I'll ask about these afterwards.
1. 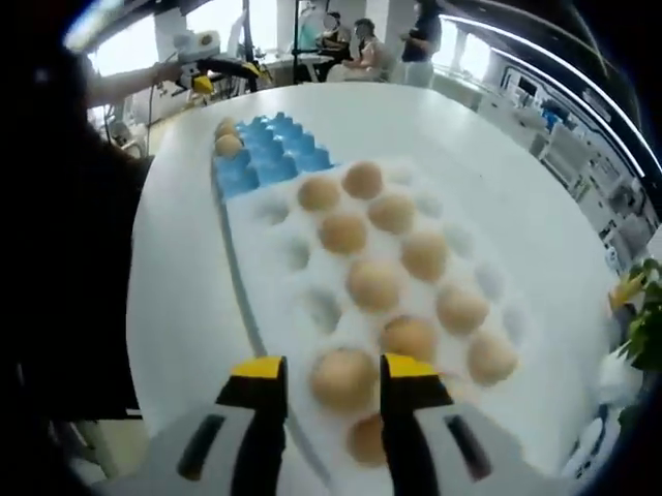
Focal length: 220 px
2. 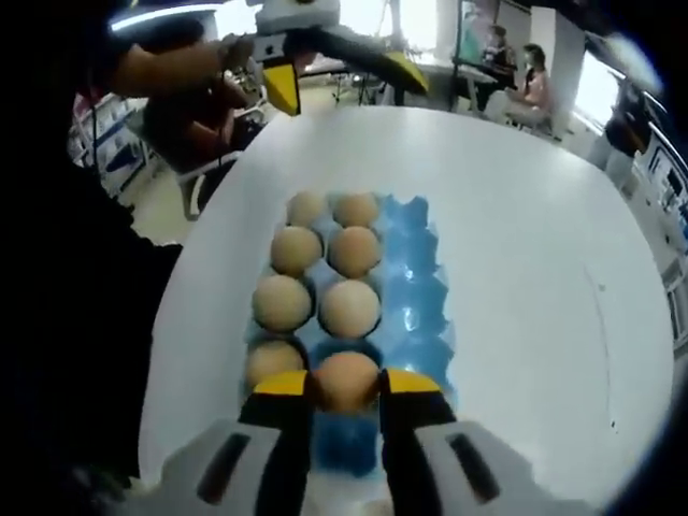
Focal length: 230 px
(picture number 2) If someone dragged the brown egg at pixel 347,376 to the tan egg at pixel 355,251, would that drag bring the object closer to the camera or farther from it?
farther
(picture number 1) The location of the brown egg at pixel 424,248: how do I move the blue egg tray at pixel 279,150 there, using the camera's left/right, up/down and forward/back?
right 14.4 cm, down 13.3 cm, back 9.3 cm
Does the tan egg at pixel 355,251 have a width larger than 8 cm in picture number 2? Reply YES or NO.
NO
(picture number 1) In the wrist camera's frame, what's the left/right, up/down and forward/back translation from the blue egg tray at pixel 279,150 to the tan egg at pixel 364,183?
right 10.1 cm, down 6.8 cm, back 5.4 cm
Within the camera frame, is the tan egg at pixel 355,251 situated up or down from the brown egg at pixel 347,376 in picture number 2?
up
